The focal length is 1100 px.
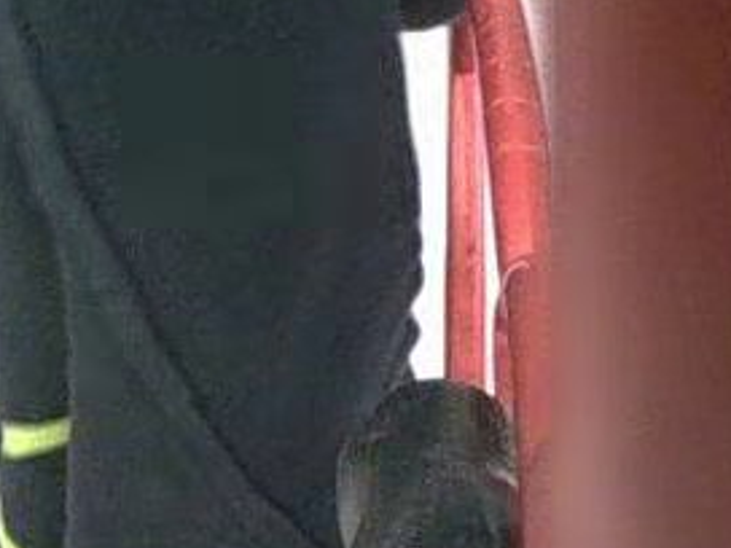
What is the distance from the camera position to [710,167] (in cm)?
5.6

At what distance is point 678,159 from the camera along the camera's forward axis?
5.7 cm

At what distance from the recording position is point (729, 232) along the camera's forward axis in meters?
0.06

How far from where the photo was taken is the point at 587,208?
63 millimetres

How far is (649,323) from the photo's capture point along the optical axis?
0.196 ft

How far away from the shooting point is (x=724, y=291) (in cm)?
5.6

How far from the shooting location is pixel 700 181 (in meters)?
0.06

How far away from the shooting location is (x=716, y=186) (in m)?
0.06

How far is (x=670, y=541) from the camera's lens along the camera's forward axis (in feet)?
0.20
